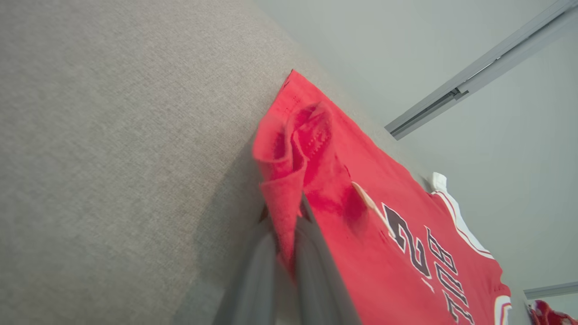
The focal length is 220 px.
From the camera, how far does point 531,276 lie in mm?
847

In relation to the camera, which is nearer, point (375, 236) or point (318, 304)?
point (318, 304)

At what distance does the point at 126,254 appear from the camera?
0.099m

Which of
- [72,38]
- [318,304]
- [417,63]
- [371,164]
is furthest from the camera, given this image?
[417,63]

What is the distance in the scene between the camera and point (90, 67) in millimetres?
128

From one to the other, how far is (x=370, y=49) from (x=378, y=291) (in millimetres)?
606

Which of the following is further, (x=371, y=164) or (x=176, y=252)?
(x=371, y=164)

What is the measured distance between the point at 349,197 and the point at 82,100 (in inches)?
7.39

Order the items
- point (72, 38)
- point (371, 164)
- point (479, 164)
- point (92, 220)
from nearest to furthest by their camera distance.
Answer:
point (92, 220), point (72, 38), point (371, 164), point (479, 164)

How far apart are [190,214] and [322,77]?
0.274m

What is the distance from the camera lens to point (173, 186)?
0.122 meters

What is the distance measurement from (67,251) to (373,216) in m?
0.193

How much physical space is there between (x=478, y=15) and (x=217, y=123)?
656mm

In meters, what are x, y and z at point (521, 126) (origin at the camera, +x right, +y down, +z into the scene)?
(0.642, -0.085, 0.585)

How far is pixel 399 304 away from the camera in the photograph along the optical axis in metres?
0.157

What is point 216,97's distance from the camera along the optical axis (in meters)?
0.171

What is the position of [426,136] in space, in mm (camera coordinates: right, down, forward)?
(432, -63, 693)

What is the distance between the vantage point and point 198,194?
0.418 feet

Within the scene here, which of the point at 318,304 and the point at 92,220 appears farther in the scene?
the point at 92,220

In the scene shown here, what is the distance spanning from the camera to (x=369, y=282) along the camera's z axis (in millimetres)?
151

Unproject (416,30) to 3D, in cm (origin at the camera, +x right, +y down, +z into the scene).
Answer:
(31.5, -31.5, 53.8)

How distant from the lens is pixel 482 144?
648 millimetres

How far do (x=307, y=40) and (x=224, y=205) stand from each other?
616 millimetres
